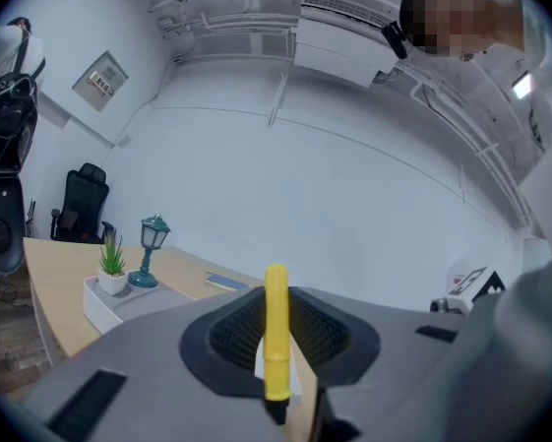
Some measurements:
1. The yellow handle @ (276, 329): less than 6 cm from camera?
no
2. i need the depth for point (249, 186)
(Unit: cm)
The depth is 115.0 cm.
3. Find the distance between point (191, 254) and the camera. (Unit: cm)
Close to 105.5 cm.
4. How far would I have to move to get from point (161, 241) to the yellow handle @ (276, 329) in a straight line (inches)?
It's about 14.8 in.
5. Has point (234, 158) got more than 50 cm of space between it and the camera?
yes
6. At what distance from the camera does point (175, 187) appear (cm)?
Approximately 115.5 cm.
